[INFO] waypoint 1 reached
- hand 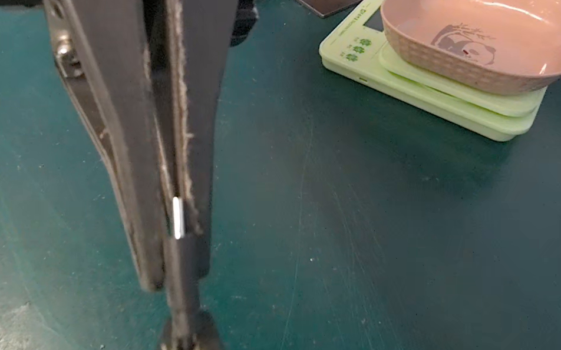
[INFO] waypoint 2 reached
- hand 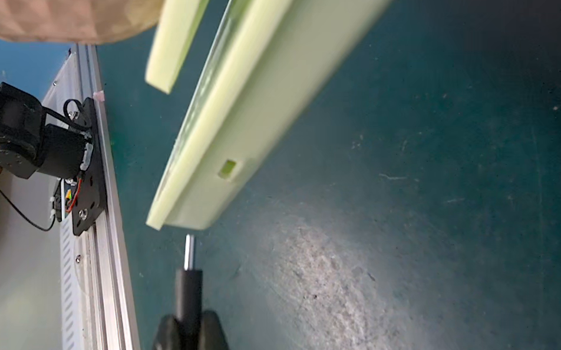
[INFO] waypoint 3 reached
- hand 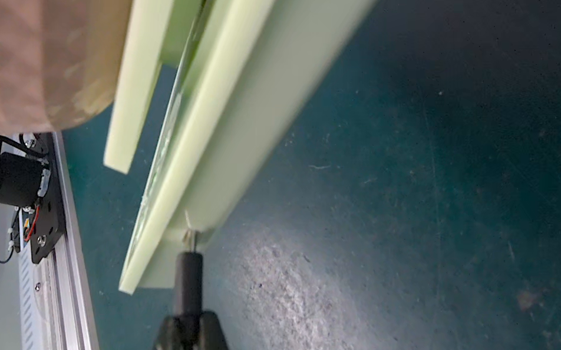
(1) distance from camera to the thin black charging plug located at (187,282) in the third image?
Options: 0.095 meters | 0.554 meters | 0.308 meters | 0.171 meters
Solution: 0.095 meters
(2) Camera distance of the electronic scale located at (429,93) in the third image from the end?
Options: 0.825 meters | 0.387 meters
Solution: 0.387 meters
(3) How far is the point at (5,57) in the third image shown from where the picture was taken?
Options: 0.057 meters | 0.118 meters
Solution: 0.057 meters
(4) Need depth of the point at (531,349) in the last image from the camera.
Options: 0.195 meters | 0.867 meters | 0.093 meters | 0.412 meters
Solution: 0.195 meters
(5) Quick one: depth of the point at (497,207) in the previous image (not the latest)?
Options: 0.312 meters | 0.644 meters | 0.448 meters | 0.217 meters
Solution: 0.217 meters
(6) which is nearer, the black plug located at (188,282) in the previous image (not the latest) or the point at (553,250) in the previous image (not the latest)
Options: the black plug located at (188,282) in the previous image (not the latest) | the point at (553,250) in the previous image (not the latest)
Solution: the black plug located at (188,282) in the previous image (not the latest)
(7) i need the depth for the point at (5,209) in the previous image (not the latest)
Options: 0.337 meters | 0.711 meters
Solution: 0.711 meters
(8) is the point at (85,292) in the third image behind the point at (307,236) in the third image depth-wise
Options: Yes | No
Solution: Yes
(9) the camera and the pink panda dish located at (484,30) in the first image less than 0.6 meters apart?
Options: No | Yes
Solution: Yes
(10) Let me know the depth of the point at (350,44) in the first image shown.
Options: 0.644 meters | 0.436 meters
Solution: 0.436 meters
